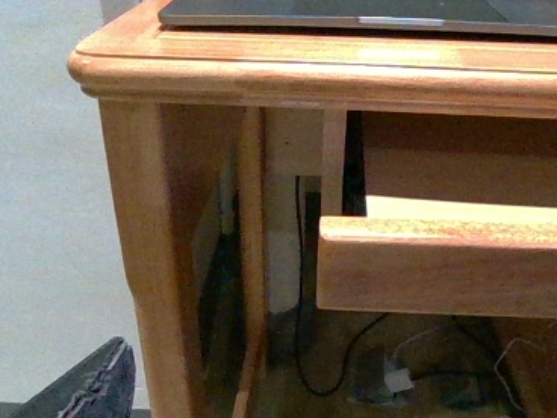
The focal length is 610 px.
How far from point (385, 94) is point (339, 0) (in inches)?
5.23

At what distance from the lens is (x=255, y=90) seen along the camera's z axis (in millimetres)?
332

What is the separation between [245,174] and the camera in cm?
89.5

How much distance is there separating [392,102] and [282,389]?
0.87 meters

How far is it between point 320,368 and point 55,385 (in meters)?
1.10

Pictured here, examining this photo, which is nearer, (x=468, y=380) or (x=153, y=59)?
(x=153, y=59)

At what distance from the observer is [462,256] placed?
0.910ft

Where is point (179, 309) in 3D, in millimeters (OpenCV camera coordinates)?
(-71, 73, 441)

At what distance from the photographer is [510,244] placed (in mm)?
272

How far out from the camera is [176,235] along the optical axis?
1.369ft

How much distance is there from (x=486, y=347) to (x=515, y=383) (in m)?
0.11

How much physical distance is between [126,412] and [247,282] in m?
0.90

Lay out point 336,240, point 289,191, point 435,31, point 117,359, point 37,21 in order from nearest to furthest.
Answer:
point 117,359 → point 336,240 → point 435,31 → point 37,21 → point 289,191

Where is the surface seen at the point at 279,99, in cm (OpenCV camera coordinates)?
(0.1, -6.0, 33.6)

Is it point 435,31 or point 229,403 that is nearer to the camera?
point 435,31

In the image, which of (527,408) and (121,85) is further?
(527,408)

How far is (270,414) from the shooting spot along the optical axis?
1.05 metres

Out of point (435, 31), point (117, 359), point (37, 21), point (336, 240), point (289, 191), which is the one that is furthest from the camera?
point (289, 191)

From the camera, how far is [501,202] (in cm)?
35.8

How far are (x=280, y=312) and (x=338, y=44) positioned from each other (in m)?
0.81

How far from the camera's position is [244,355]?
111.8 cm

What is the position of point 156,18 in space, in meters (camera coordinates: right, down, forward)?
(-0.079, -0.124, 0.408)

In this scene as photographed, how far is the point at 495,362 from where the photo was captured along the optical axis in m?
1.15
